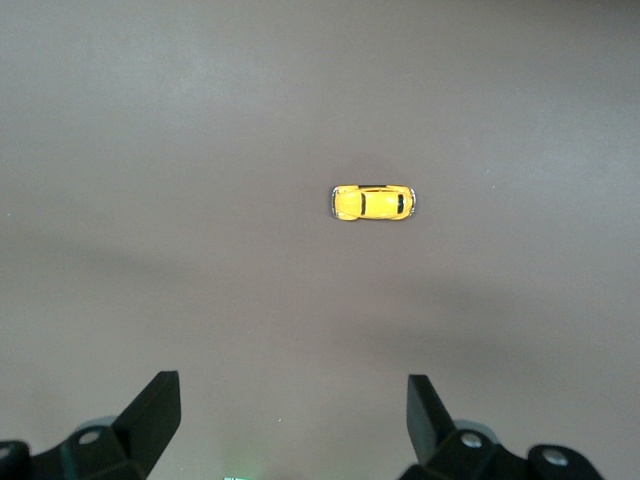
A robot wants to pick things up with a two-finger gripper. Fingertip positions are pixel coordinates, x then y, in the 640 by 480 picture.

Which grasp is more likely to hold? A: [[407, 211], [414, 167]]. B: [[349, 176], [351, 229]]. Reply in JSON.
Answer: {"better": "B", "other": "finger_hits_object"}

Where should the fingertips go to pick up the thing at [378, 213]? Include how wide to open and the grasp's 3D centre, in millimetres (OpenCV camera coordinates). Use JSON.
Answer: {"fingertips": [[372, 223], [373, 179]], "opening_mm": 61, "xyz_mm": [70, -56, 536]}

